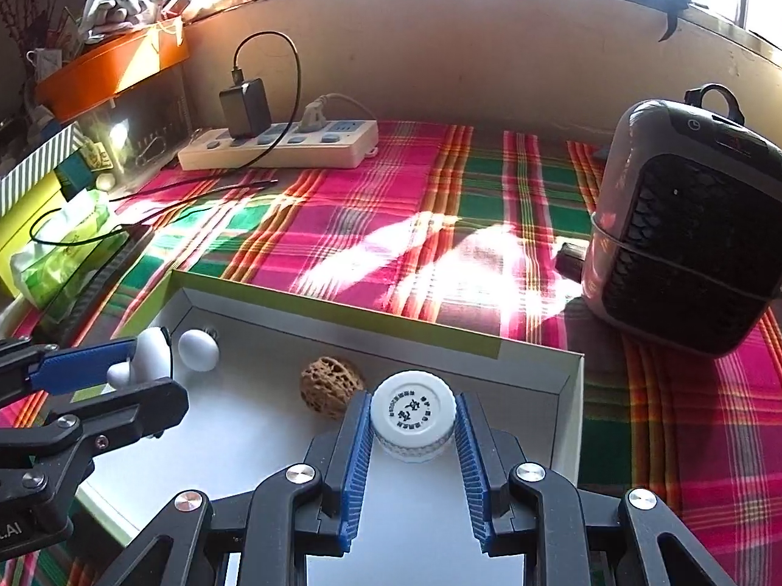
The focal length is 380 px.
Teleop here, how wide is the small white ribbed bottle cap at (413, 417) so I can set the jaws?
I'd put it at 2.6 cm.

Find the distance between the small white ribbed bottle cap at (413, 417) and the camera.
Somewhere near 10.9 cm.

